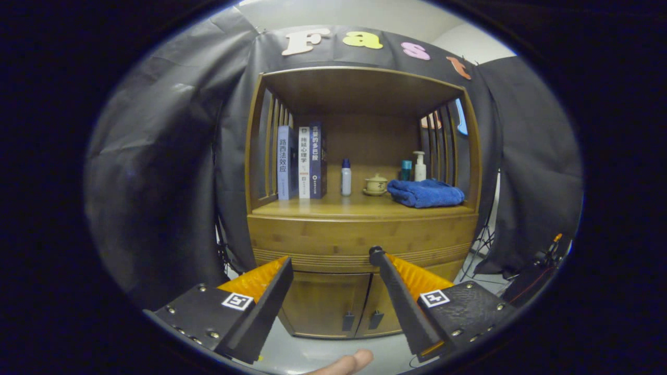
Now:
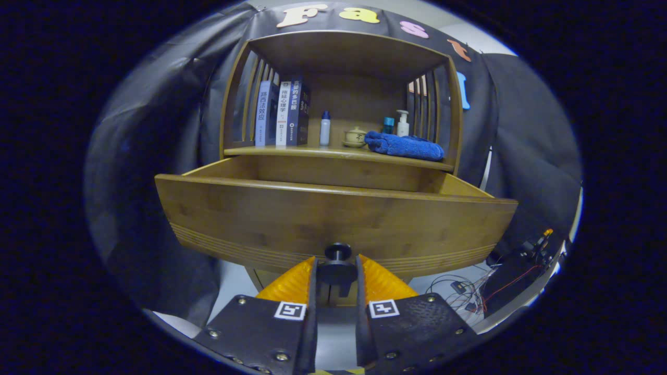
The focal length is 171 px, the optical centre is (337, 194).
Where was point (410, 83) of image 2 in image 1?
[423, 119]
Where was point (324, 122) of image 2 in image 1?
[345, 171]
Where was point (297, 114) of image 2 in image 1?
[319, 165]
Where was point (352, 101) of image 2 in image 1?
[368, 143]
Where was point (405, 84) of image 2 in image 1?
[418, 119]
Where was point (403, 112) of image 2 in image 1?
[419, 153]
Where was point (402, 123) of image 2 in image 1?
[419, 165]
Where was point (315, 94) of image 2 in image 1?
[330, 137]
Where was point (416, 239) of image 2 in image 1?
hidden
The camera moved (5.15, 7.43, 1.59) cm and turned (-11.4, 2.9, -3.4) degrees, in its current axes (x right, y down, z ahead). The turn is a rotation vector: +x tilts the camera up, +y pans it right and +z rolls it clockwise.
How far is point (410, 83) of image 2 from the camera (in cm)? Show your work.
Match in image 1: (423, 119)
Lens distortion: too large to triangulate
Depth by eye ~ 52.8 cm
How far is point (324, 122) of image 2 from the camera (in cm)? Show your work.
Match in image 1: (345, 171)
Lens distortion: too large to triangulate
Depth by eye ~ 52.5 cm
